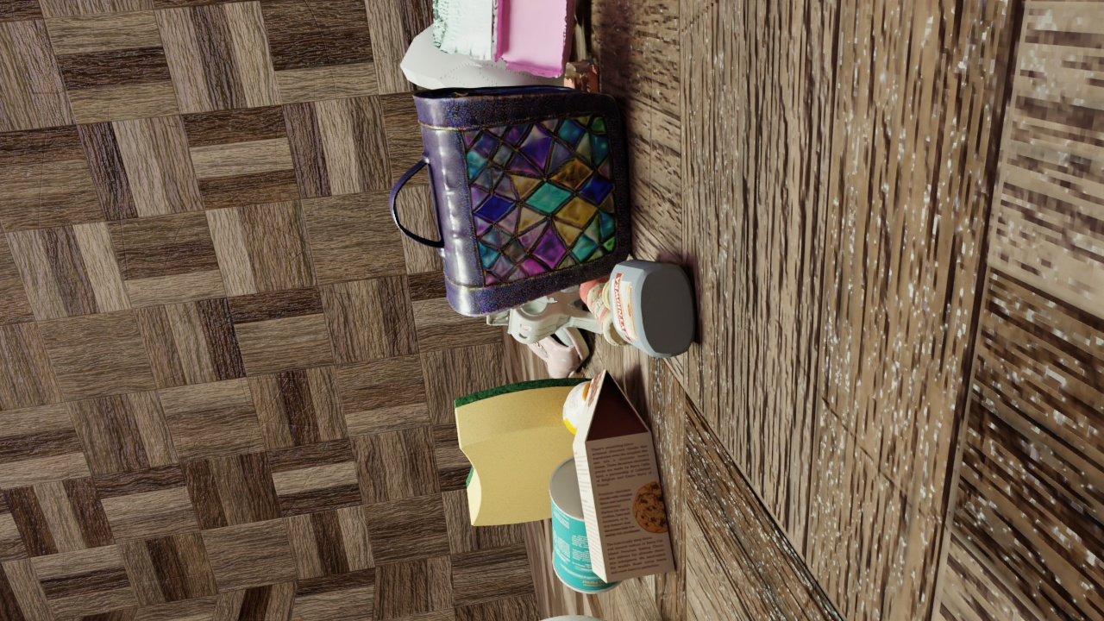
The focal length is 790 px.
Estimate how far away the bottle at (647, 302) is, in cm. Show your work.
Endpoints: (653, 261), (653, 357)
Physical size ≈ 8.1 cm
Size in the image = 357 − 261 = 96 px
Distance from the camera = focal length × physical size / size in the image = 790 × 8.1 / 96 = 66.7 cm
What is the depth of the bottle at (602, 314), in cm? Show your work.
Endpoints: (594, 279), (614, 346)
Physical size ≈ 7.2 cm
Size in the image = √((614 − 594)² + (346 − 279)²) = 70 px
Distance from the camera = focal length × physical size / size in the image = 790 × 7.2 / 70 = 81.3 cm
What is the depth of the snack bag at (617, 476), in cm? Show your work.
Endpoints: (601, 372), (636, 577)
Physical size ≈ 22.1 cm
Size in the image = √((636 − 601)² + (577 − 372)²) = 208 px
Distance from the camera = focal length × physical size / size in the image = 790 × 22.1 / 208 = 83.9 cm
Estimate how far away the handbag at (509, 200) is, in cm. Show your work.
Endpoints: (388, 200), (630, 200)
Physical size ≈ 23.7 cm
Size in the image = 630 − 388 = 242 px
Distance from the camera = focal length × physical size / size in the image = 790 × 23.7 / 242 = 77.4 cm
